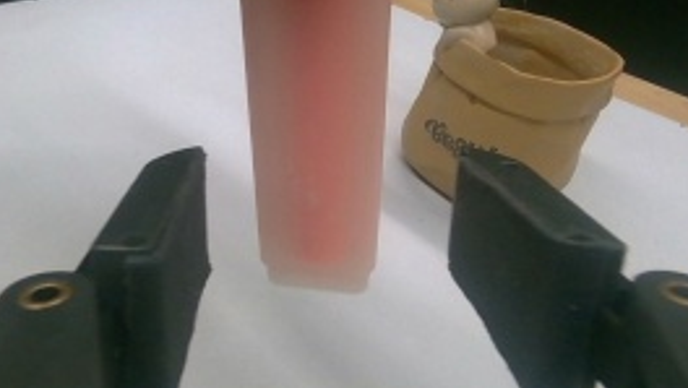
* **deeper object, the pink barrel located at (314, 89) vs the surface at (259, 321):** surface at (259, 321)
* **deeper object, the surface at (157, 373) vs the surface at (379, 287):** surface at (379, 287)
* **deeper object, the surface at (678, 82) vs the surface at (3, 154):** surface at (678, 82)
